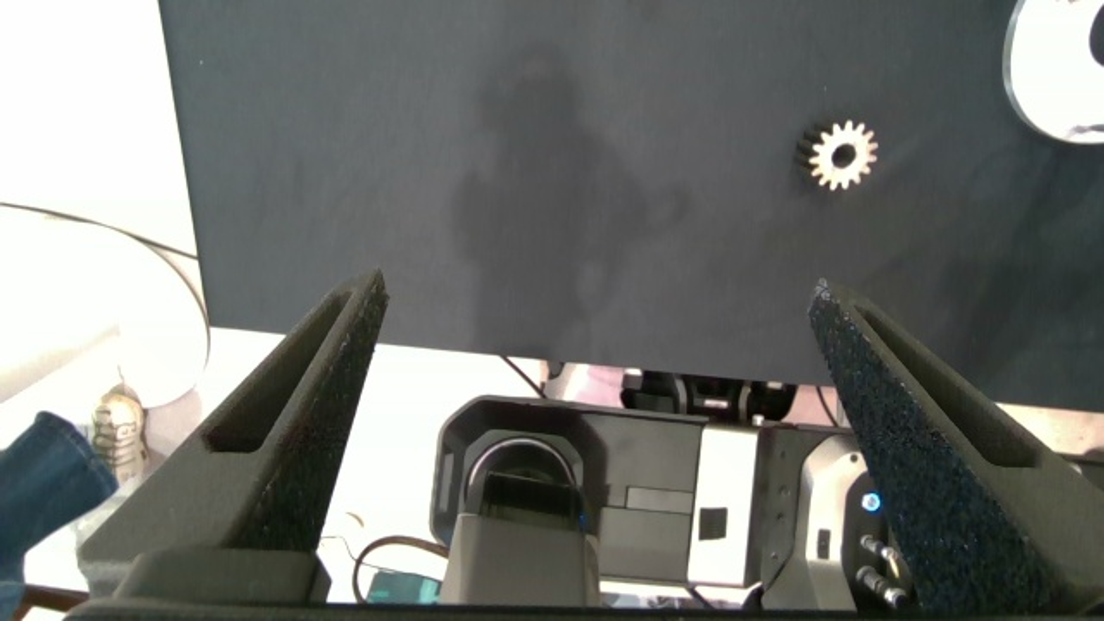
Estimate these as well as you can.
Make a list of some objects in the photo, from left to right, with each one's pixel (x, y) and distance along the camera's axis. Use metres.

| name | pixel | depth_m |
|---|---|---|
| small metal gear | [837, 156] | 0.356 |
| white ring | [1053, 80] | 0.346 |

